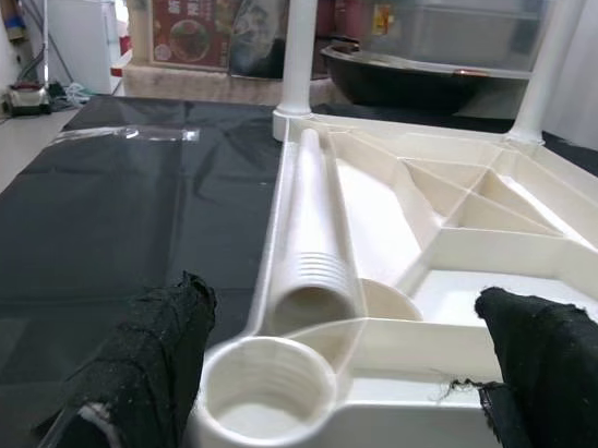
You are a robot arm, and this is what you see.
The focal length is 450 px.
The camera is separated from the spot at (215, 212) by 39.2 cm.
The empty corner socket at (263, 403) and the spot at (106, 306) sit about 13.7 cm from each other.
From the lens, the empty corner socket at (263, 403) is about 17.0 cm away.
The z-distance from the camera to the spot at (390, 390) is 18.4 cm.
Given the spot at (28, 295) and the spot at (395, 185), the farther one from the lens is the spot at (395, 185).
